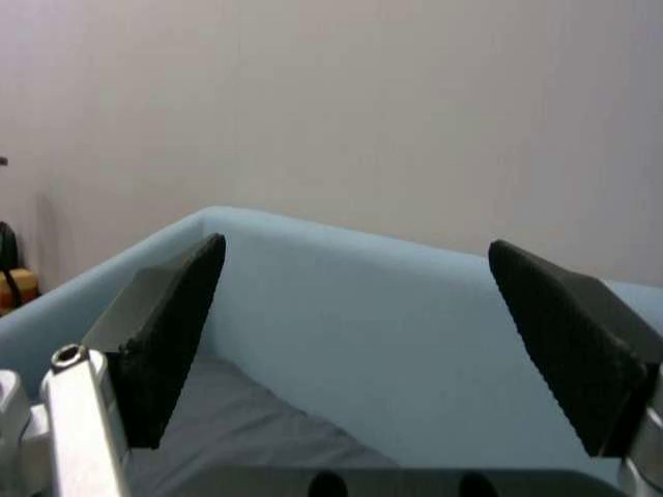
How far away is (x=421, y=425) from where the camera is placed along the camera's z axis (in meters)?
0.748

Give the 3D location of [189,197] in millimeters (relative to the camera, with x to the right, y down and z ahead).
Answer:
(-568, -162, 1360)

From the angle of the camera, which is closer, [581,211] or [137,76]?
[581,211]

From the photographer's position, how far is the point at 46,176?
221.5 cm

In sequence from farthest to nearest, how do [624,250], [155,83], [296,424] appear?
[155,83] → [296,424] → [624,250]

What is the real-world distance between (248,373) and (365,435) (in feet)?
1.401

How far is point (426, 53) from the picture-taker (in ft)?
2.627

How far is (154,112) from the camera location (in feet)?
4.739

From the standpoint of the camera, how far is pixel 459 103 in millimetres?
768

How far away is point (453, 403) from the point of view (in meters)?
0.704

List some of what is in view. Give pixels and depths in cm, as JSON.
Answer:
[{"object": "sofa", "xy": [342, 312], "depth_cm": 85.1}]

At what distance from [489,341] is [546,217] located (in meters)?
0.232

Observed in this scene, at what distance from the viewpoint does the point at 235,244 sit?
3.526ft

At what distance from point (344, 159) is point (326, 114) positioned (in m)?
0.116

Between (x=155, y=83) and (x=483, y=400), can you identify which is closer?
(x=483, y=400)

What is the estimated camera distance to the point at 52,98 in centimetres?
202.1

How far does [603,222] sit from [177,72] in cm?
141.3

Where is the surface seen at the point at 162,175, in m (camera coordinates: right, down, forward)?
(-0.726, -0.244, 1.453)
